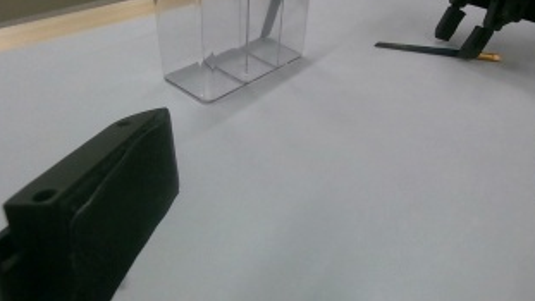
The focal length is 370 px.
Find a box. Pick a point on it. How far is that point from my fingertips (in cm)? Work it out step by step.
Where the fingertips would meet: at (352, 121), depth ≈ 11.4 cm
Box: at (229, 11), depth ≈ 27.1 cm
Ahead = object depth - fingertip depth = 27.1 - 11.4 = 15.7 cm
Right of the fingertips ≈ -7.5 cm
Down from the fingertips ≈ -6.9 cm
Total distance = sqrt(ahead^2 + right^2 + down^2) = sqrt(15.7^2 + (-7.5)^2 + (-6.9)^2) = 18.7 cm
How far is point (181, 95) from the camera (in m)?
0.300
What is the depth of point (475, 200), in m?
0.244
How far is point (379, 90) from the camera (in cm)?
34.5
